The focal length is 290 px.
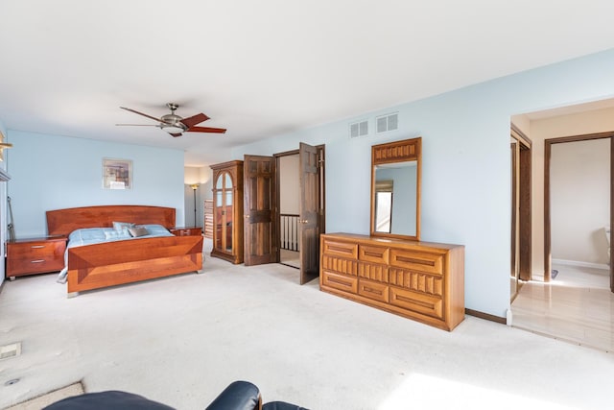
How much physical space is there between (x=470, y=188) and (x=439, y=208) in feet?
1.33

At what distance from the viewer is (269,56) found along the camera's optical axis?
2.59 m

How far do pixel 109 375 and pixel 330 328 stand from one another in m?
1.86

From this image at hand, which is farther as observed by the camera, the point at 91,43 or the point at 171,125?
the point at 171,125

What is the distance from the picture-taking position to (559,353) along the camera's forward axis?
240 cm

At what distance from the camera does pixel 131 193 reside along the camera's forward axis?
21.0 feet

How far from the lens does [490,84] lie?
311cm

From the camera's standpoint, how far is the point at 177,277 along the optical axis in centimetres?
484

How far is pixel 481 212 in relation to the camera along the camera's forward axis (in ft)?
10.4

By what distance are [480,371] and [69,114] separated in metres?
5.87

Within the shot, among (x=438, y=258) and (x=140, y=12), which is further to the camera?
(x=438, y=258)

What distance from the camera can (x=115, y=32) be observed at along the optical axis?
7.13ft

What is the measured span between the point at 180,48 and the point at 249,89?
104 centimetres

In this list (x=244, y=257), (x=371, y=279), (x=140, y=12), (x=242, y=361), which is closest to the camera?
(x=140, y=12)

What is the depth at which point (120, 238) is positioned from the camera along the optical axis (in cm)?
514

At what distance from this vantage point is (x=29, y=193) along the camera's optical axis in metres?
5.31

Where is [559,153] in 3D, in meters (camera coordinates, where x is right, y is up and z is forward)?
(4.94, 1.01, 5.60)

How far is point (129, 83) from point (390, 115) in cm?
322

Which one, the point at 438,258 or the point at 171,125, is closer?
the point at 438,258

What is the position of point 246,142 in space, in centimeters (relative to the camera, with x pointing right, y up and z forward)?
(-139, 142, 652)

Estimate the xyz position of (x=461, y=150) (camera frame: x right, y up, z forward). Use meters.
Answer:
(1.80, 0.63, 3.33)

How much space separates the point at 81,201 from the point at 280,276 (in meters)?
4.39

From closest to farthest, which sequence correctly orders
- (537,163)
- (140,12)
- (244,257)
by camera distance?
(140,12)
(537,163)
(244,257)
